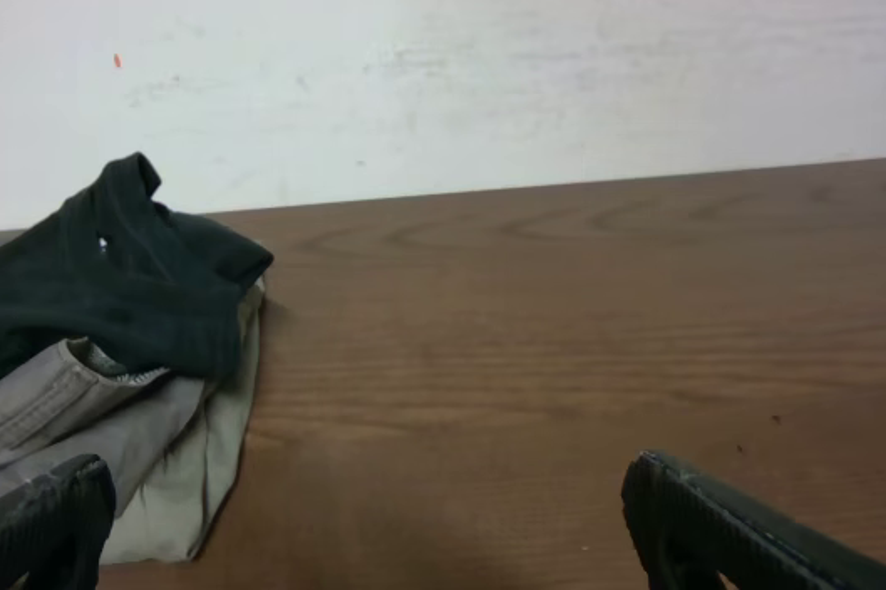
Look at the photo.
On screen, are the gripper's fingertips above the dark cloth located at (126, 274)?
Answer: No.
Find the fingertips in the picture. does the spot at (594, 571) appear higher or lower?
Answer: In the picture, the spot at (594, 571) appears lower than the fingertips.
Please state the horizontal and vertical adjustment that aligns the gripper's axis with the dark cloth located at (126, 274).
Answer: Go 13.4 centimetres to the left and 5.2 centimetres down.
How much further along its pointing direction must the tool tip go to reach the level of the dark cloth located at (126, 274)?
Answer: That'd be 20.0 centimetres.
